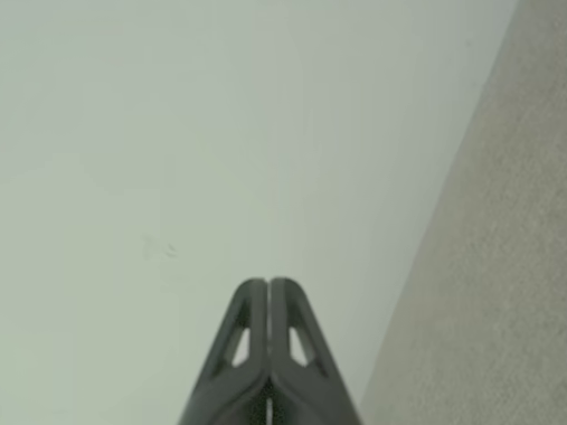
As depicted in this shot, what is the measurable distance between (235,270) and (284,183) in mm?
139

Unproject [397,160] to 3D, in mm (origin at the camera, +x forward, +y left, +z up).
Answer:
(627, -128, 58)

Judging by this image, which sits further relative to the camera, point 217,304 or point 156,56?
point 217,304

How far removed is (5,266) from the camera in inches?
28.22

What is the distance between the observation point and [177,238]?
27.14 inches

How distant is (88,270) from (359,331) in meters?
0.380

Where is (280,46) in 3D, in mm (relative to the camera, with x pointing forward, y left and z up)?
(571, 4, 167)

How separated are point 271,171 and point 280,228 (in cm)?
7.8

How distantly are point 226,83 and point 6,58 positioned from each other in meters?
0.237

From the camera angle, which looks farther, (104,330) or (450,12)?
(104,330)

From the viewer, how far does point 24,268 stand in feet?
2.357

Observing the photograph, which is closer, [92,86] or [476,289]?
[476,289]

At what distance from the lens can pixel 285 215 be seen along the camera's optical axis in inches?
26.30

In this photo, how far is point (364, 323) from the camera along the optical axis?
752 mm

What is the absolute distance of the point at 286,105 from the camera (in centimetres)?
60.1

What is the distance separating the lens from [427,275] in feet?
1.384

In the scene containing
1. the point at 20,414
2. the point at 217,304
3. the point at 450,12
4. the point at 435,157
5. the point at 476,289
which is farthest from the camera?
the point at 20,414

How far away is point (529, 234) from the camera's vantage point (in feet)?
0.885

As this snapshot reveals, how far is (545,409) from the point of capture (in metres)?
0.230

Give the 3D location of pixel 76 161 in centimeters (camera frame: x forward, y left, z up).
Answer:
(64.2, 24.3, 6.0)

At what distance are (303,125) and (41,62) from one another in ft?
0.944

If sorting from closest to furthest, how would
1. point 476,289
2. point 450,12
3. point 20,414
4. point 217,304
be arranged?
1. point 476,289
2. point 450,12
3. point 217,304
4. point 20,414

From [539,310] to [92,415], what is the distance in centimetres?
79.7
